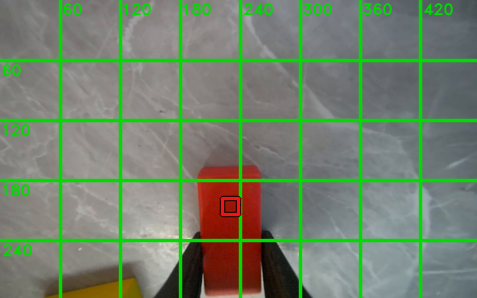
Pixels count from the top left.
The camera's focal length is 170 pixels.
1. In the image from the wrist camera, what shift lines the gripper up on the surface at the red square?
left 0.1 cm, up 2.7 cm
